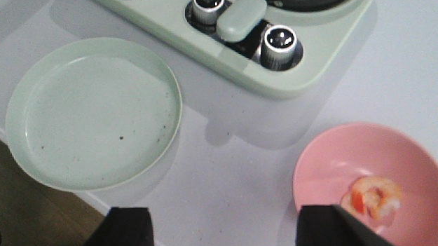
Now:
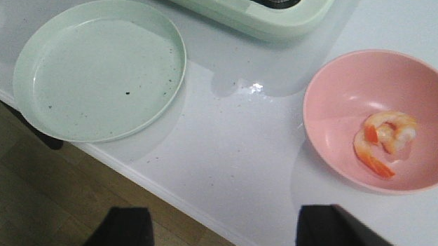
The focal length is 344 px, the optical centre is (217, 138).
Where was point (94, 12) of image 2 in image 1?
[91, 48]
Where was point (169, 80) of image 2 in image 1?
[164, 126]
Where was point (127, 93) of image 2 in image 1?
[121, 138]
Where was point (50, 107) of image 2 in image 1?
[42, 148]
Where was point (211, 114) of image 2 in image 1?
[204, 165]
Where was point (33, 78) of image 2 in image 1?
[27, 115]
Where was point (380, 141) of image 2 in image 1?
[365, 205]
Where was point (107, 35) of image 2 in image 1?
[104, 72]
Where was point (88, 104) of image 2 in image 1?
[82, 147]
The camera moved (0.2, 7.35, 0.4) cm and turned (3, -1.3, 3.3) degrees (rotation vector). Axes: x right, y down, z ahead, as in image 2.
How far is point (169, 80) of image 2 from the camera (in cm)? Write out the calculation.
Match in image 1: (164, 126)
Lens distortion: small
Corrected for the turn = (164, 126) rotated by (-3, 1.3, -3.3) degrees = (172, 147)
Parallax in y = 147 - 80 = 67 px
Pixels from centre = 147 - 138 = 9 px
Depth = (focal length * move down - pixels from centre * move ahead) / parallax = (344 * 7.35 - 9 * 0.4) / 67 = (2528.4 - 3.6) / 67 = 2524.8 / 67 = 37.7 cm
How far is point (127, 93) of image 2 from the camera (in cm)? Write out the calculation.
Match in image 1: (121, 138)
Lens distortion: small
Corrected for the turn = (121, 138) rotated by (-3, 1.3, -3.3) degrees = (130, 161)
Parallax in y = 161 - 93 = 68 px
Pixels from centre = 161 - 138 = 23 px
Depth = (focal length * move down - pixels from centre * move ahead) / parallax = (344 * 7.35 - 23 * 0.4) / 68 = (2528.4 - 9.2) / 68 = 2519.2 / 68 = 37.0 cm
